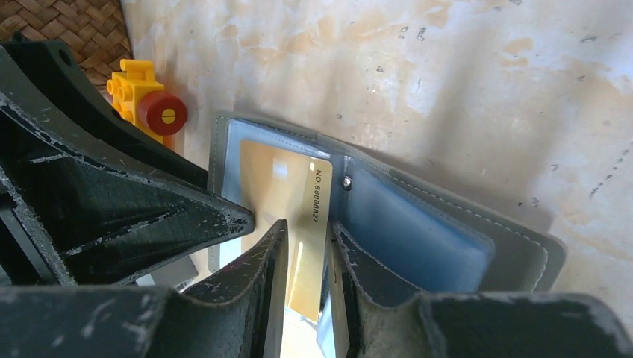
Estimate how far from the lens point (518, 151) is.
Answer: About 101 mm.
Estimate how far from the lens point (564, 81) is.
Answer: About 91 mm.
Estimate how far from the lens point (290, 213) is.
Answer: About 152 mm.
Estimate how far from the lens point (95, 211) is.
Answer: About 135 mm.
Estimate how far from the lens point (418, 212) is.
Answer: About 110 mm.
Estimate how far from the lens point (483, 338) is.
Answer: About 31 mm.
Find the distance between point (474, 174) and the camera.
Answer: About 111 mm.
